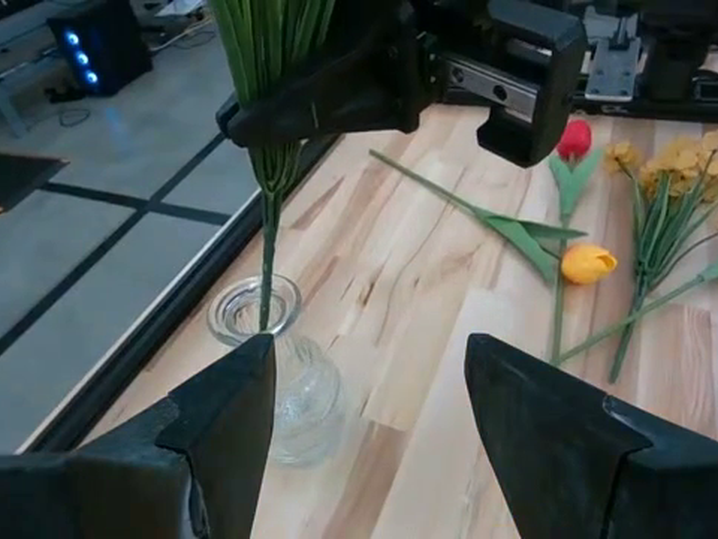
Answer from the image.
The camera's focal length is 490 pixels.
1. Suppose a hand presses on the camera-view left side of the bloom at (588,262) and shoves it sideways; will the bloom go away from the gripper or toward the gripper?
away from the gripper
2. Would the bloom be in the half of this photo touching the neighbouring image if the neighbour went on the left?
no
